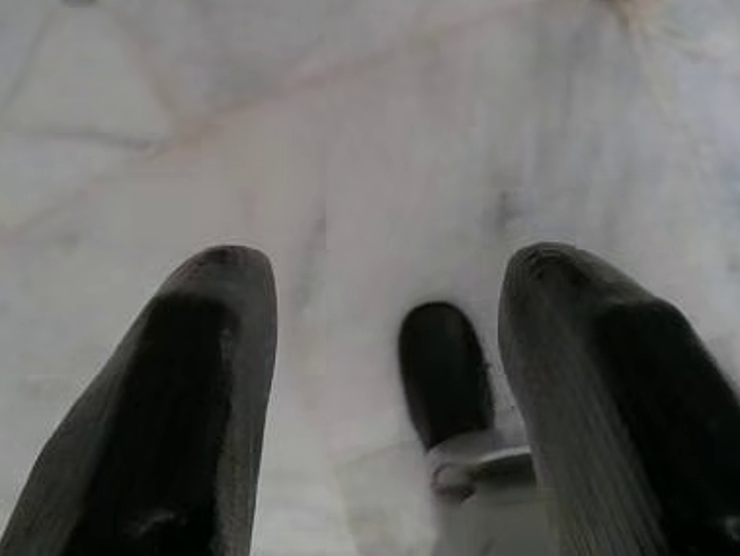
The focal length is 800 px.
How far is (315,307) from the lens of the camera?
2.268 ft

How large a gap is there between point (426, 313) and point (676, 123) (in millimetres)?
264

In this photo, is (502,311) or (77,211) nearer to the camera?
(502,311)

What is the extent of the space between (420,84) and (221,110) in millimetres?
179

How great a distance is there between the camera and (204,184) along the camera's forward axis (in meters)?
0.699

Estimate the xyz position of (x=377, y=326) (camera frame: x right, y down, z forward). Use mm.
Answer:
(6, 41, 688)

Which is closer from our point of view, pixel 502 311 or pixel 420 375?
pixel 502 311

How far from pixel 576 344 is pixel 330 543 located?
0.657 metres

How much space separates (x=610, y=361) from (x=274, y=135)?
64.5 cm

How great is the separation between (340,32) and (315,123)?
85 mm

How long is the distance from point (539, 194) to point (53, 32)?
474 millimetres

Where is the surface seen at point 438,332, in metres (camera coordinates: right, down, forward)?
(0.056, 0.045, 0.666)

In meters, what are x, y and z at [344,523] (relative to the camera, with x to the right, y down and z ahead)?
(-0.022, 0.209, 0.693)

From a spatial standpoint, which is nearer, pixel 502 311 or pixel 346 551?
pixel 502 311

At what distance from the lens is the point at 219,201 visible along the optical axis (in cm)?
69.7

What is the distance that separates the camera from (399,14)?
2.242 ft

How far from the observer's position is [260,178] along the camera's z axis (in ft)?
2.277

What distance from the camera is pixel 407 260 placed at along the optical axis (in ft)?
2.247

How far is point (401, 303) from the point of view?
686 millimetres

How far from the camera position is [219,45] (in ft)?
2.289

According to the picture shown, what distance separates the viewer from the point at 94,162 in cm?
71.0
